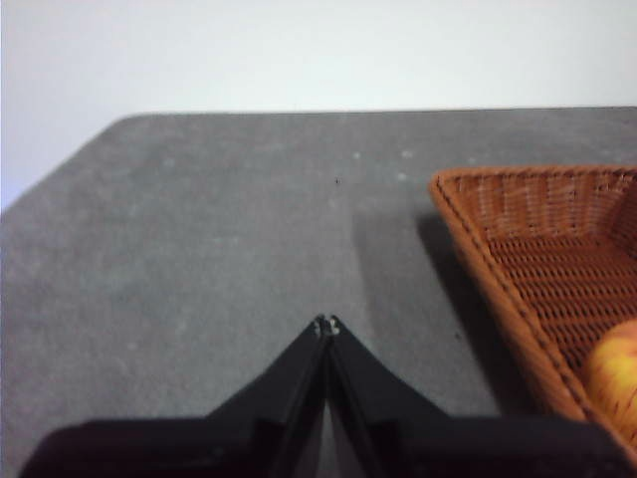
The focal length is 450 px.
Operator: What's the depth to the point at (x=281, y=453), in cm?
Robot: About 7.1 centimetres.
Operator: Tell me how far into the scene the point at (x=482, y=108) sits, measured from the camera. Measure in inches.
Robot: Roughly 29.7 inches.
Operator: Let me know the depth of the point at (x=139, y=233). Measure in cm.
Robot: It's roughly 41.4 centimetres from the lens.
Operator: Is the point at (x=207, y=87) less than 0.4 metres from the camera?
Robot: nope
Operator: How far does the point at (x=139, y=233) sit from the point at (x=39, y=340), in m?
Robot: Roughly 0.137 metres in a straight line.
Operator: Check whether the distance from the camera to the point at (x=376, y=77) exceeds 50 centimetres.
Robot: yep
